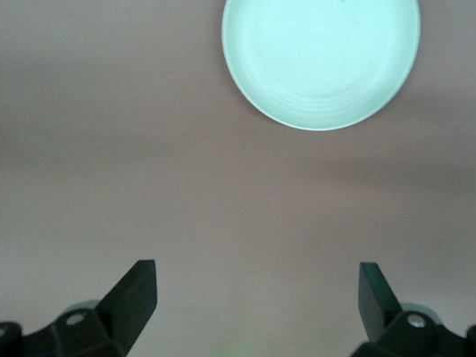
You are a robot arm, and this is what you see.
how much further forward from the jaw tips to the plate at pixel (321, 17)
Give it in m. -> 0.270 m
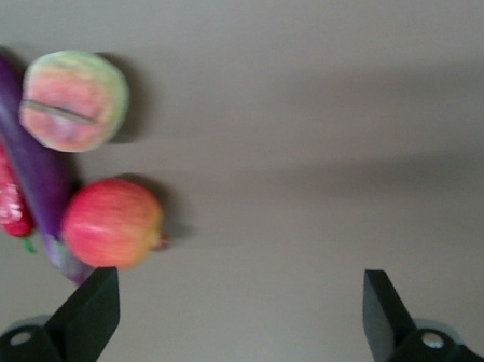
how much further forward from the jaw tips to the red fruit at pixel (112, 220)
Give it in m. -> 0.165 m
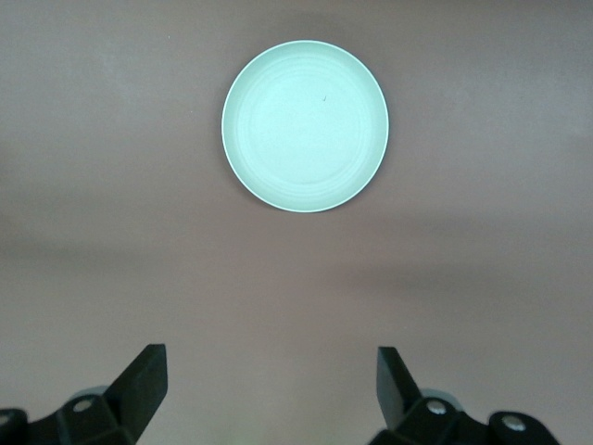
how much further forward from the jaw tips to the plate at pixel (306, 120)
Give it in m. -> 0.359 m
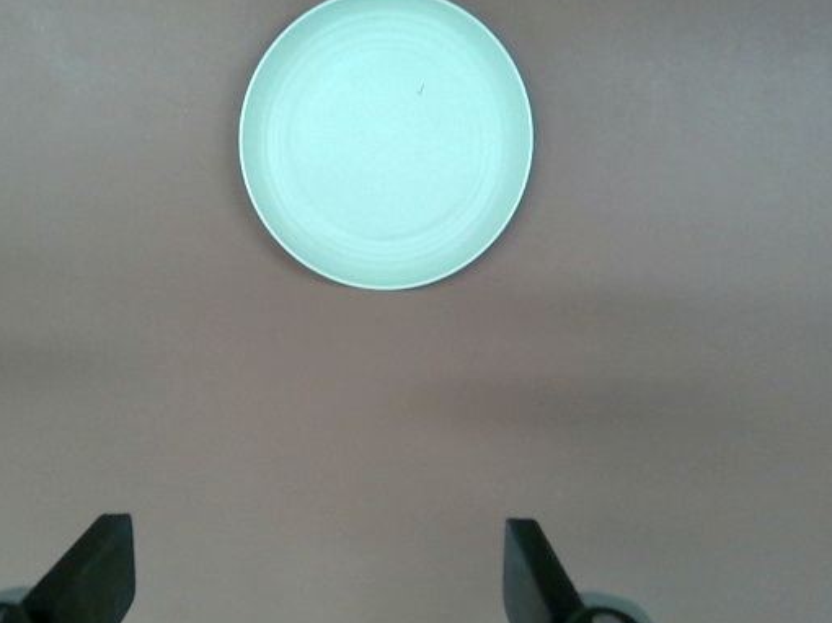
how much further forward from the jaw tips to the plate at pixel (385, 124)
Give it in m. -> 0.358 m
